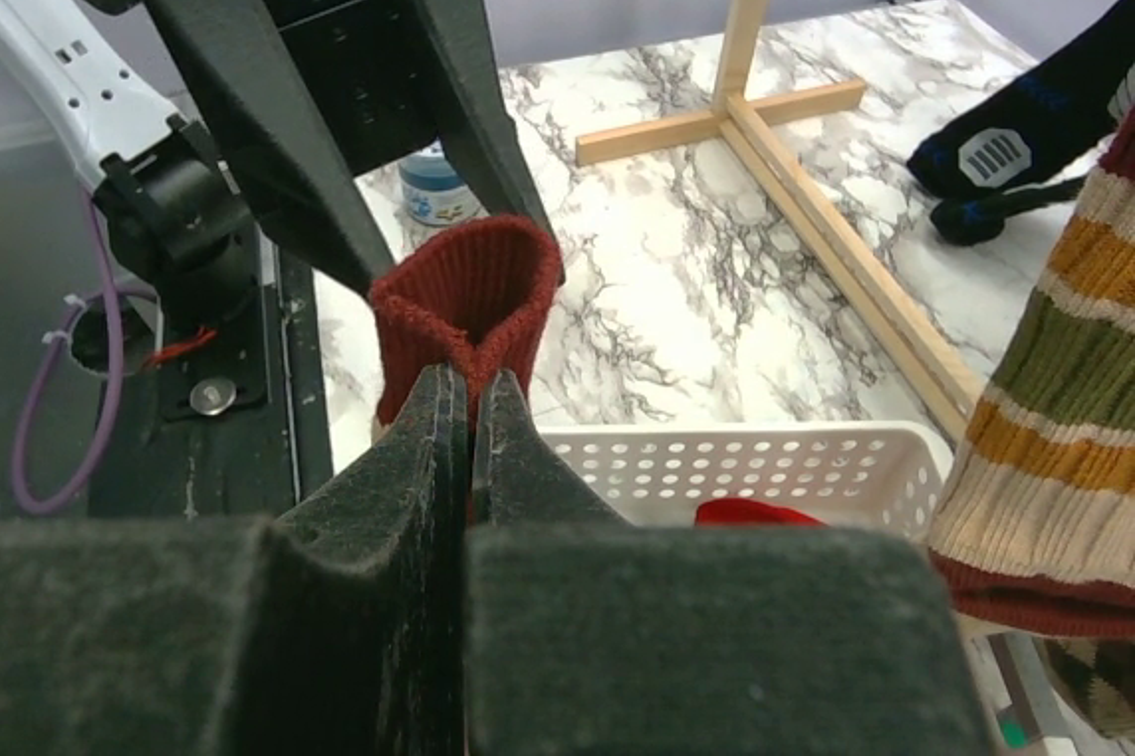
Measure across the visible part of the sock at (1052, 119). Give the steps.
Actual size ≈ 6.9 cm
Endpoints: (1020, 76), (1078, 155)
Size in the image = √((1078 - 1020)² + (155 - 76)²) = 98 px
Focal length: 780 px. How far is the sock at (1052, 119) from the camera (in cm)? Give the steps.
Distance from the camera = focal length · actual size / size in the image = 780 · 6.9 / 98 = 54.9 cm
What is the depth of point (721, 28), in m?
0.86
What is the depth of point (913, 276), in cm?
57.1
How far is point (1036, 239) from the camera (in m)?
0.59
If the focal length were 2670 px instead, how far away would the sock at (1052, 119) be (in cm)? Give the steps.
Distance from the camera = focal length · actual size / size in the image = 2670 · 6.9 / 98 = 188.0 cm
